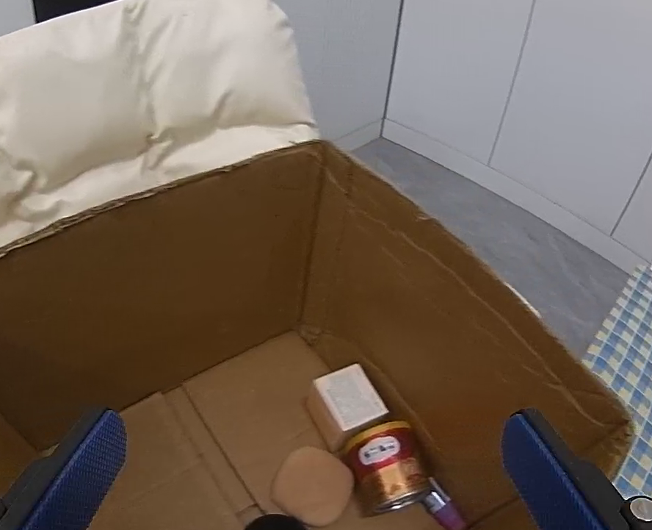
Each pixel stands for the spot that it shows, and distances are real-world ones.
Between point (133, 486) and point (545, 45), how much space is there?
1361 mm

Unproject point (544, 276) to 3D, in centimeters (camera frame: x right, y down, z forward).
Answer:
(62.7, 2.9, 118.6)

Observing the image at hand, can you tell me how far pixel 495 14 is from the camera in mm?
1115

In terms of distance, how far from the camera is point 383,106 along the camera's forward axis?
1569mm

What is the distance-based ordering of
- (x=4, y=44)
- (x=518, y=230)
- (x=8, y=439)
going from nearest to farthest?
(x=8, y=439) → (x=4, y=44) → (x=518, y=230)

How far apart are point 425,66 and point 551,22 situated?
1.530 feet

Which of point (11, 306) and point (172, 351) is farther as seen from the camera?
point (172, 351)

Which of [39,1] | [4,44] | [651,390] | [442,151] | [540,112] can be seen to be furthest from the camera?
[442,151]

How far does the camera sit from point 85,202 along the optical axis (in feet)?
1.335

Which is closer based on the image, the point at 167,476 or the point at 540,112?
the point at 167,476

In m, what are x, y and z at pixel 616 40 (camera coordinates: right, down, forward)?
(0.782, -0.608, 0.916)

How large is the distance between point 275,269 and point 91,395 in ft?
0.613

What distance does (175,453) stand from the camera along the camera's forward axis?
341 millimetres

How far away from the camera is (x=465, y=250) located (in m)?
0.250

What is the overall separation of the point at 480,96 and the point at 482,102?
2.0 cm

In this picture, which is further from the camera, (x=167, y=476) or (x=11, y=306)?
(x=167, y=476)

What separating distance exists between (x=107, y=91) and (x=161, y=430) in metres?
0.326

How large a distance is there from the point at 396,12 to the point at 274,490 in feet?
4.696

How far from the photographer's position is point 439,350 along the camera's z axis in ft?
0.991

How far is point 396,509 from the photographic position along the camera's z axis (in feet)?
1.096

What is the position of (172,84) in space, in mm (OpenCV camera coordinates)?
(-158, -189, 422)

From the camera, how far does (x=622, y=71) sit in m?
0.952

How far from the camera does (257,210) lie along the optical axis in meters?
0.316
